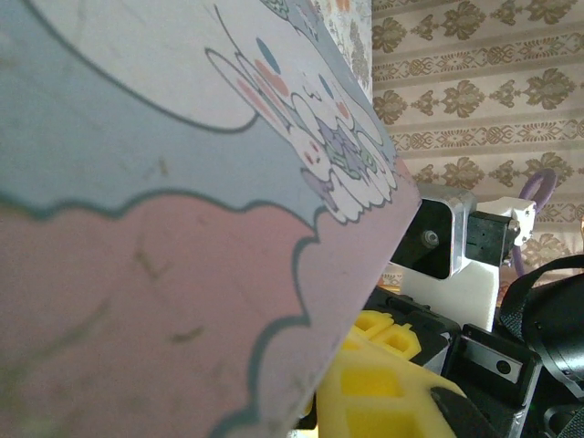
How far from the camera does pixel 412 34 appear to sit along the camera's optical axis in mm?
681

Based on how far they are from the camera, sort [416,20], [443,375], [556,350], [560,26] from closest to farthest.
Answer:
[443,375] → [556,350] → [560,26] → [416,20]

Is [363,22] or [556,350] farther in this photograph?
[363,22]

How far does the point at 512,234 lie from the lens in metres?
0.158

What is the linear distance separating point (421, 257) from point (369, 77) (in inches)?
21.02

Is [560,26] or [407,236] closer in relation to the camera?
[407,236]

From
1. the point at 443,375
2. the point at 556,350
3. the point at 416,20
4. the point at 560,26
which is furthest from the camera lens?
the point at 416,20

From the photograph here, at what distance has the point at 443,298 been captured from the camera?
7.47 inches

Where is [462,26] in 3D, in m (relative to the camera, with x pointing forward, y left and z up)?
(0.646, -0.307, 0.355)

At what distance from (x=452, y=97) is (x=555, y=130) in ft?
0.589

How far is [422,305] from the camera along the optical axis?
0.639ft

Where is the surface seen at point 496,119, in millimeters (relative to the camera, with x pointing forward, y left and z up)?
(633, -362, 181)

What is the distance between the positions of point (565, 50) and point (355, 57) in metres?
0.362

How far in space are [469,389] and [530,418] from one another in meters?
0.094

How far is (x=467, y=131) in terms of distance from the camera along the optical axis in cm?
65.4

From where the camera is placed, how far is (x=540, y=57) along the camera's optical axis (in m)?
0.601

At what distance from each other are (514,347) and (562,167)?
1.911 feet

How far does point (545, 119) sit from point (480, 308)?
585 millimetres

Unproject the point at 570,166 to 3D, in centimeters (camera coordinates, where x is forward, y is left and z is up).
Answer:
(59.5, -46.7, 9.0)

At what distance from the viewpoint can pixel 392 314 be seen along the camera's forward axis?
0.601 ft

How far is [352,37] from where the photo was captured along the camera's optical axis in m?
0.532

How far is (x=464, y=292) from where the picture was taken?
18.2cm

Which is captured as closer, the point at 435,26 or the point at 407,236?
the point at 407,236
